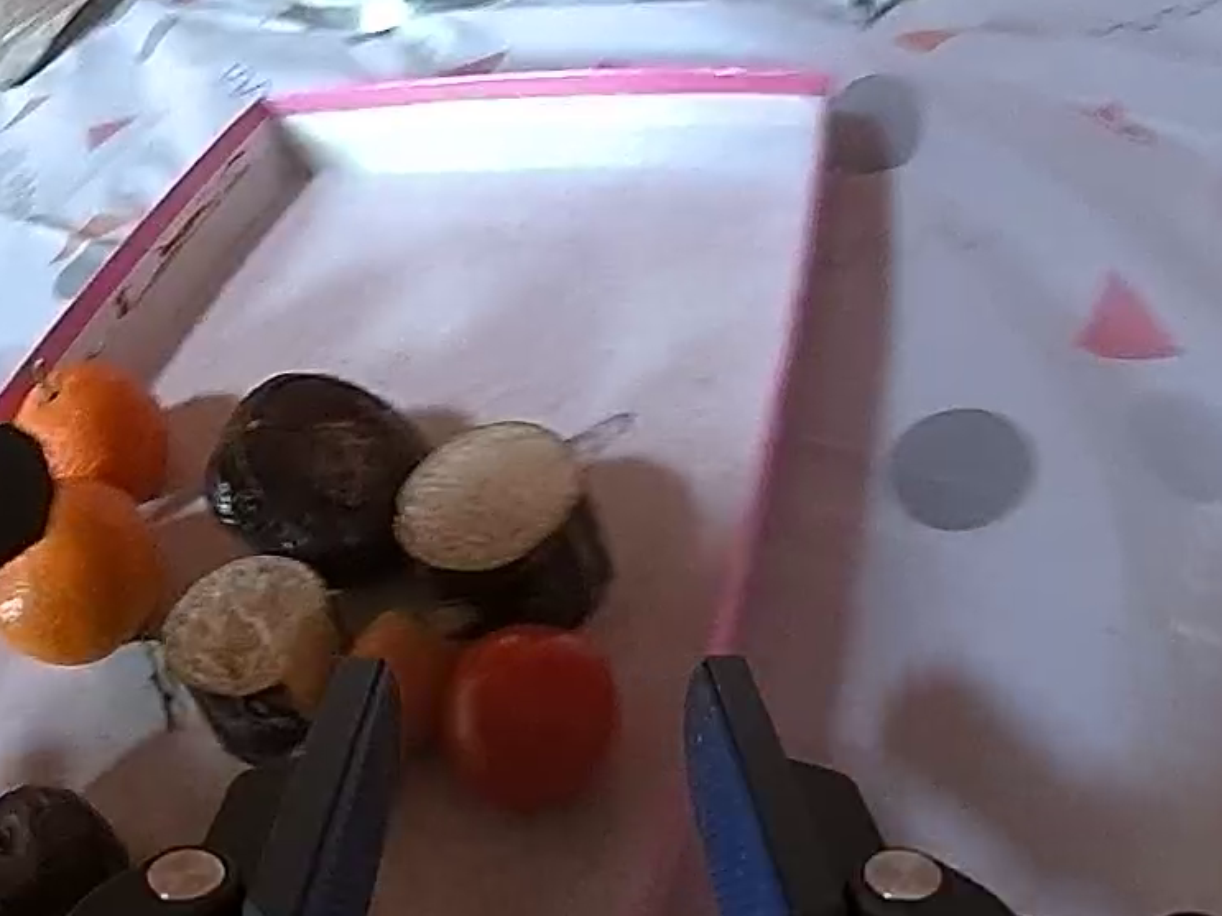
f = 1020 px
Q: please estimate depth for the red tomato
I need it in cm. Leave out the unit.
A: 15
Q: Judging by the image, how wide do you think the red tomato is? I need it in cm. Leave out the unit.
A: 3
